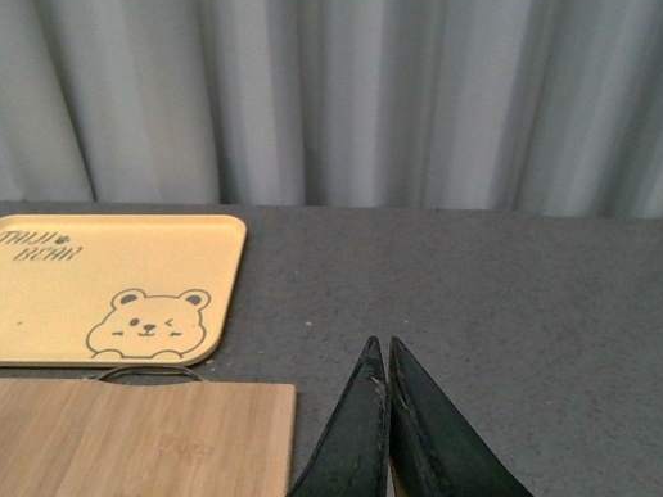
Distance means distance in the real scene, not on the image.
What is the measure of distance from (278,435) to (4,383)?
227mm

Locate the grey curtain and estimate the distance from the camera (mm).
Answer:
(328, 50), 580 mm

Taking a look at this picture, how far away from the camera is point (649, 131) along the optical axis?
61.2cm

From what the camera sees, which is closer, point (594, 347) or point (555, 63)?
point (594, 347)

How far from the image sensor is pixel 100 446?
0.36 metres

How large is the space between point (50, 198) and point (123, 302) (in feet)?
0.84

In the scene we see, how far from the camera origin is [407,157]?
649 mm

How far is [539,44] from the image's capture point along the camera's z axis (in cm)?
55.9

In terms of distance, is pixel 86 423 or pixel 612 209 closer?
pixel 86 423

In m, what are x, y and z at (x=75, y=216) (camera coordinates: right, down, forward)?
(-0.314, -0.039, 0.620)

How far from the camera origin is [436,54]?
22.86 inches

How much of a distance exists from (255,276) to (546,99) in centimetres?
40.3

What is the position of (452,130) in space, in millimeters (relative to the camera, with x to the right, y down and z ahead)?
(147, -143, 617)

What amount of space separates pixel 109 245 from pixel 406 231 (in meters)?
0.34

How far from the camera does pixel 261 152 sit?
622mm

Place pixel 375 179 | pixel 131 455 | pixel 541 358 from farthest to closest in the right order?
pixel 375 179
pixel 541 358
pixel 131 455

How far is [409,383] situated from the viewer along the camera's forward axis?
0.08 m

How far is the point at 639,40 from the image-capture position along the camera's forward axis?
531 mm
